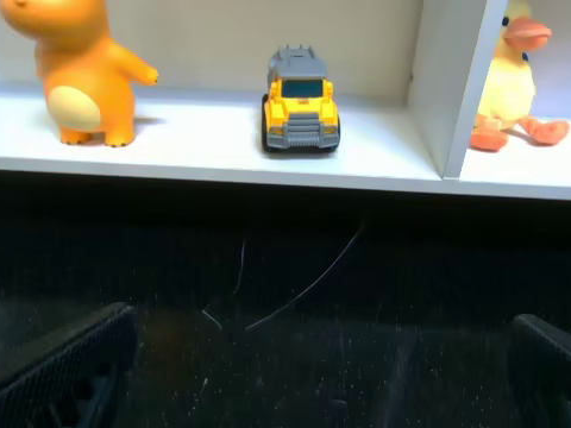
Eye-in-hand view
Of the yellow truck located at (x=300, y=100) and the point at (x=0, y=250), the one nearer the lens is the yellow truck located at (x=300, y=100).
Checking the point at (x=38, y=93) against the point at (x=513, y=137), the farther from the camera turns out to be the point at (x=38, y=93).
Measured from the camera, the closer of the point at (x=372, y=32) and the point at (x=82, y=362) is the point at (x=82, y=362).
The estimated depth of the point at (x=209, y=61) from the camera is 44 centimeters.
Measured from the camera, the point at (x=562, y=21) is 35 centimeters away.
